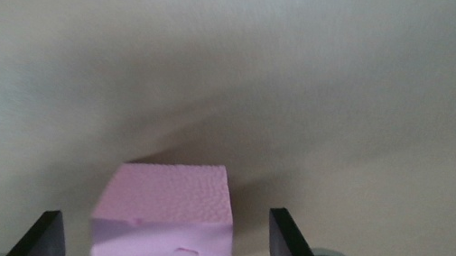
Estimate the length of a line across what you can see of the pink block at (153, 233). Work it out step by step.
Physical size: about 5.5 cm
Edges: (93, 233), (231, 233)
Size in the image = 231 - 93 = 138 px
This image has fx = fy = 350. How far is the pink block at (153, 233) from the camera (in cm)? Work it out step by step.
Depth = focal length * physical size / size in the image = 350 * 5.5 / 138 = 13.9 cm
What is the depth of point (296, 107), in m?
0.184
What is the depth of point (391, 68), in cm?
17.7
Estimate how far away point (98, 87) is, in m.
0.186
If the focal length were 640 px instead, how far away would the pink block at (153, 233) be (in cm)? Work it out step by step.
Depth = focal length * physical size / size in the image = 640 * 5.5 / 138 = 25.5 cm
